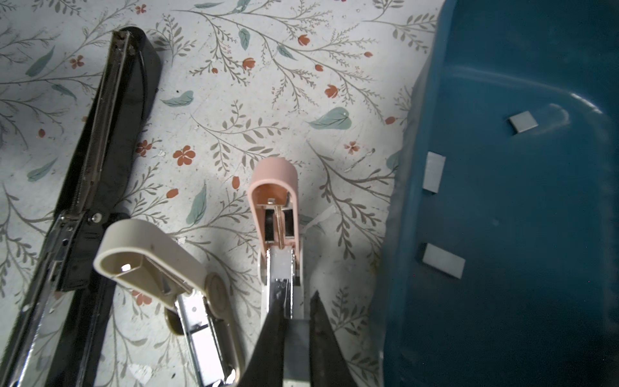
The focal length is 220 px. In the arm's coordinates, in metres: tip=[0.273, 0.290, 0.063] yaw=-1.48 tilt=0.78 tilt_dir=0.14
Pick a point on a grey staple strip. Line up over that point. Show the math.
Grey staple strip: pixel (297, 348)
Where the gripper would land: (298, 298)
Error right in the picture ~ 0.001 m
Error up in the picture ~ -0.012 m
Picture right, in the arm's axes = (cos(yaw), sin(yaw)) = (cos(-1.48), sin(-1.48)) = (0.091, -0.996)
Picture up, in the arm's axes = (-sin(yaw), cos(yaw)) = (0.996, 0.091)
Move = error right * picture right + error up * picture up = 0.001 * (0.091, -0.996) + (-0.012) * (0.996, 0.091) = (-0.012, -0.002) m
New position = tip + move = (0.273, 0.290) + (-0.012, -0.002) = (0.261, 0.288) m
Distance to move = sqrt((-0.012)**2 + (-0.002)**2) = 0.012 m
Lined up before the move (within 0.02 m)? 0.012 < 0.02, so yes
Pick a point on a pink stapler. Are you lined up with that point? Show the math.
Pink stapler: pixel (274, 177)
Where the gripper would land: (298, 298)
Error right in the picture ~ -0.007 m
Error up in the picture ~ 0.051 m
Picture right, in the arm's axes = (cos(yaw), sin(yaw)) = (cos(-1.48), sin(-1.48)) = (0.091, -0.996)
Picture up, in the arm's axes = (-sin(yaw), cos(yaw)) = (0.996, 0.091)
Move = error right * picture right + error up * picture up = -0.007 * (0.091, -0.996) + 0.051 * (0.996, 0.091) = (0.050, 0.012) m
New position = tip + move = (0.273, 0.290) + (0.050, 0.012) = (0.323, 0.302) m
Distance to move = sqrt(0.050**2 + 0.012**2) = 0.051 m
Lined up (within 0.02 m)? 0.051 >= 0.02, so no
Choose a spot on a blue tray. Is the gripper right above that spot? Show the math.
Blue tray: pixel (502, 318)
Where the gripper would land: (298, 298)
Error right in the picture ~ 0.124 m
Error up in the picture ~ -0.013 m
Picture right, in the arm's axes = (cos(yaw), sin(yaw)) = (cos(-1.48), sin(-1.48)) = (0.091, -0.996)
Picture up, in the arm's axes = (-sin(yaw), cos(yaw)) = (0.996, 0.091)
Move = error right * picture right + error up * picture up = 0.124 * (0.091, -0.996) + (-0.013) * (0.996, 0.091) = (-0.002, -0.125) m
New position = tip + move = (0.273, 0.290) + (-0.002, -0.125) = (0.271, 0.165) m
Distance to move = sqrt((-0.002)**2 + (-0.125)**2) = 0.125 m
Lined up (within 0.02 m)? 0.125 >= 0.02, so no
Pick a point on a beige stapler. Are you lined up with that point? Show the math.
Beige stapler: pixel (151, 247)
Where the gripper would land: (298, 298)
Error right in the picture ~ -0.062 m
Error up in the picture ~ 0.025 m
Picture right, in the arm's axes = (cos(yaw), sin(yaw)) = (cos(-1.48), sin(-1.48)) = (0.091, -0.996)
Picture up, in the arm's axes = (-sin(yaw), cos(yaw)) = (0.996, 0.091)
Move = error right * picture right + error up * picture up = -0.062 * (0.091, -0.996) + 0.025 * (0.996, 0.091) = (0.019, 0.064) m
New position = tip + move = (0.273, 0.290) + (0.019, 0.064) = (0.292, 0.354) m
Distance to move = sqrt(0.019**2 + 0.064**2) = 0.067 m
Lined up (within 0.02 m)? 0.067 >= 0.02, so no
